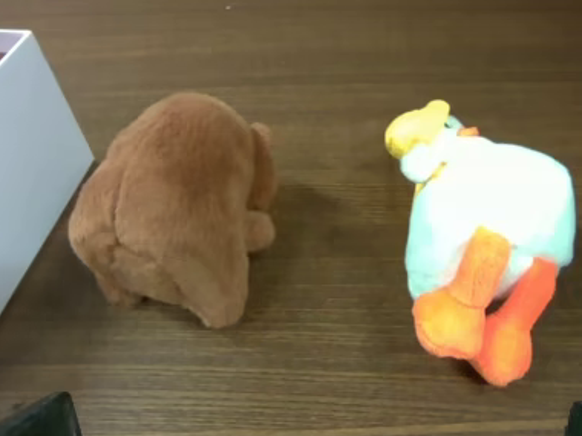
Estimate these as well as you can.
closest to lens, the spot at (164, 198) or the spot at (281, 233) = The spot at (164, 198)
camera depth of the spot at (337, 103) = 0.375 meters
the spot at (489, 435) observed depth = 0.202 meters
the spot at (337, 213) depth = 0.298 meters
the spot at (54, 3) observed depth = 0.525 meters
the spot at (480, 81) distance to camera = 0.381 meters
